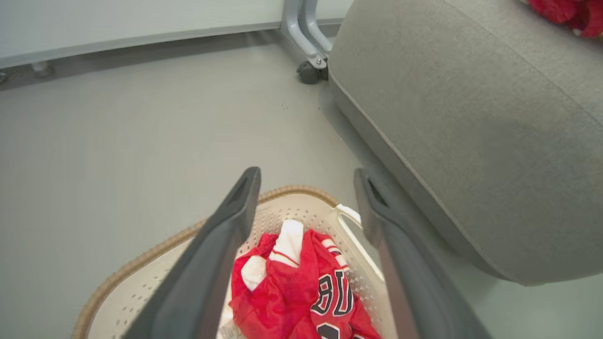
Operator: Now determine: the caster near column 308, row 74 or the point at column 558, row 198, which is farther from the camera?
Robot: the caster near column 308, row 74
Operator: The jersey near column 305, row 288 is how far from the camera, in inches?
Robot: 12.2 inches
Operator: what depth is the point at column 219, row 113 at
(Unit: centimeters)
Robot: 52.0 centimeters
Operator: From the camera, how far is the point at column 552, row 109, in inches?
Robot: 9.5 inches
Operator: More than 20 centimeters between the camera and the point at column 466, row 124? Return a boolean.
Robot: true
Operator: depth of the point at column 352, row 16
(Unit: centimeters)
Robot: 41.3 centimeters
